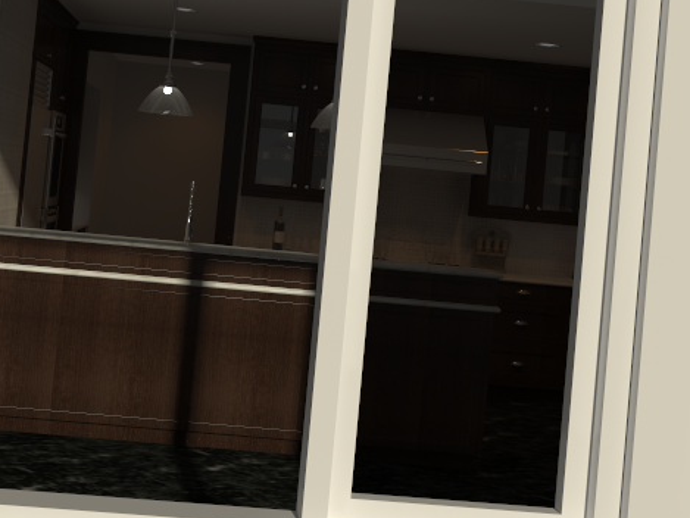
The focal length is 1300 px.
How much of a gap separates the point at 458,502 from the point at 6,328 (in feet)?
13.6

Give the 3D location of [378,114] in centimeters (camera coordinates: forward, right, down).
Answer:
(332, 9, -37)

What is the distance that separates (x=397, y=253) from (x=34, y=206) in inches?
121

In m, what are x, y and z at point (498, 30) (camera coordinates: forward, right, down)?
(8.41, 1.00, -1.49)

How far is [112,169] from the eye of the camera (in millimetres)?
13738

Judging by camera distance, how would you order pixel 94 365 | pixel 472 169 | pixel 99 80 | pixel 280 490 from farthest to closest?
pixel 99 80, pixel 472 169, pixel 94 365, pixel 280 490

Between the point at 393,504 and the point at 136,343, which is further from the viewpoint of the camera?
the point at 136,343

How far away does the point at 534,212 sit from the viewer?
10285 millimetres

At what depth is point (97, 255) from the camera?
702 centimetres

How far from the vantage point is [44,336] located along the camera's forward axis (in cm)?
703

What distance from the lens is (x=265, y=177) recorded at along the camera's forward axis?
1008 cm

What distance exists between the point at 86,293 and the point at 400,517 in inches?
157

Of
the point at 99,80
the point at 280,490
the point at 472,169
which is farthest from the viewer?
the point at 99,80

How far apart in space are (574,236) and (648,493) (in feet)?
24.3

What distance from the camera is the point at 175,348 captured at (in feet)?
23.3

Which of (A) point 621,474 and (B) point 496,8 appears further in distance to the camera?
(B) point 496,8

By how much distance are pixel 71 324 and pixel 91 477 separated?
1052mm

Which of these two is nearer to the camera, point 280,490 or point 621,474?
point 621,474

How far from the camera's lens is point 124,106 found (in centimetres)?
1370

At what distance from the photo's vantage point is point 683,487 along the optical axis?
3.36 m

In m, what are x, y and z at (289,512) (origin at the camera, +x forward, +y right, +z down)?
(3.43, -0.15, 0.65)

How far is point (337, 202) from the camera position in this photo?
3.26 meters

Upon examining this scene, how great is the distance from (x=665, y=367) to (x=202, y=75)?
10909 millimetres
